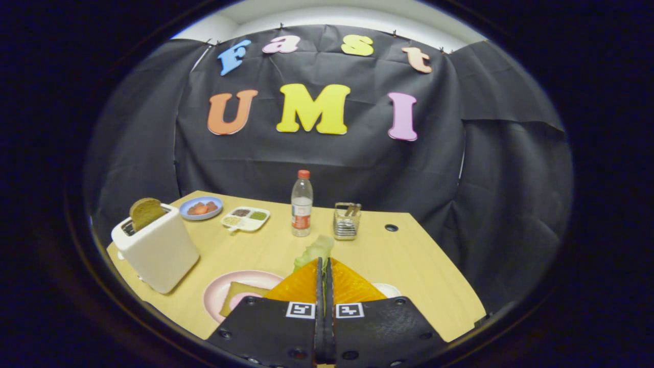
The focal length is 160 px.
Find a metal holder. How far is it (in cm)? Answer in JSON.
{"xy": [347, 223], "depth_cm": 50.9}
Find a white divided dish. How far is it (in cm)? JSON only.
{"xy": [246, 219], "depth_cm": 54.5}
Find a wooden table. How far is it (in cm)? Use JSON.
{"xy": [409, 266], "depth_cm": 38.0}
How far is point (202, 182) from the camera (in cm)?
79.5
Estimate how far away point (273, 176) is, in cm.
83.7
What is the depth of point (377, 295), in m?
0.075
